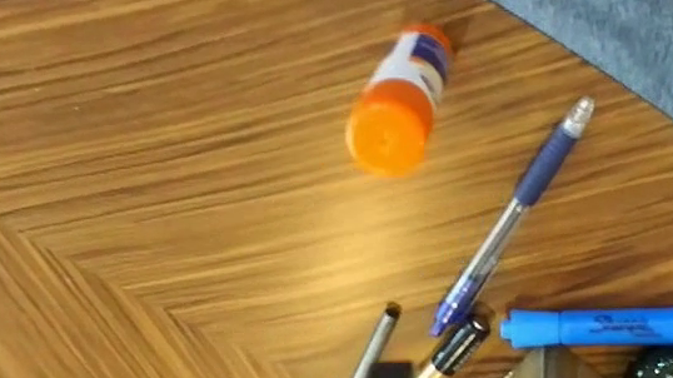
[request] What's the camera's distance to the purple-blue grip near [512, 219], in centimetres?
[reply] around 41.6 centimetres
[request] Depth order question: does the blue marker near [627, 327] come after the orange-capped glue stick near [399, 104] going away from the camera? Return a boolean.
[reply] true
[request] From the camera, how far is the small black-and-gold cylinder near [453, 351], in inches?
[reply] around 17.7 inches
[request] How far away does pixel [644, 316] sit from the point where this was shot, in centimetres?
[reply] around 41.5 centimetres
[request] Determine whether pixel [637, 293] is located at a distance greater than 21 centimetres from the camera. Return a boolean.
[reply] true
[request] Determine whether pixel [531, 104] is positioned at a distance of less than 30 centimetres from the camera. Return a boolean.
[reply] false
